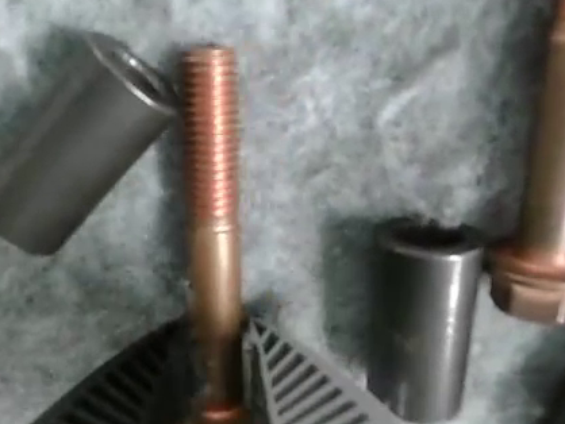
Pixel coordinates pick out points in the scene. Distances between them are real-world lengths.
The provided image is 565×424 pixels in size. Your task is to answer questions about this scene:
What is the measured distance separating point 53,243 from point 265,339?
4.0 centimetres

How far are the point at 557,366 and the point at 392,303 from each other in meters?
0.042

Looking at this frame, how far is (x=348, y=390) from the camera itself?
0.097 m

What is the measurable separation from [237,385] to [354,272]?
0.031 meters

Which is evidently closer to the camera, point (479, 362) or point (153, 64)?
point (153, 64)

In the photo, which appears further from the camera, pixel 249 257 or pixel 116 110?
pixel 249 257

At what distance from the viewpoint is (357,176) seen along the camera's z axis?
107 mm

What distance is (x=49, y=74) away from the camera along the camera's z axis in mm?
100

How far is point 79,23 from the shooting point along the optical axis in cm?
9.7

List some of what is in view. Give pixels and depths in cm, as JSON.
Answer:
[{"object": "gripped bolt", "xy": [208, 192], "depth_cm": 10.0}, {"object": "loose sleeve", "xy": [69, 145], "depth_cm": 9.0}]

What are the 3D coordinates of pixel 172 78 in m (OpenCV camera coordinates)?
(-0.018, -0.022, 0.100)

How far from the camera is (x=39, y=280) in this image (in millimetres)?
112

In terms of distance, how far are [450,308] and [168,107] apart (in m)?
0.056

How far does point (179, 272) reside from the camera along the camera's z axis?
0.368ft

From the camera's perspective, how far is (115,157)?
0.091m

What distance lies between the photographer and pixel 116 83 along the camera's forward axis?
8.7 centimetres

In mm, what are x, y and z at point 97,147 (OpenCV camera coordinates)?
(-28, -10, 91)

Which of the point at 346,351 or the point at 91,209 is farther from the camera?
the point at 346,351
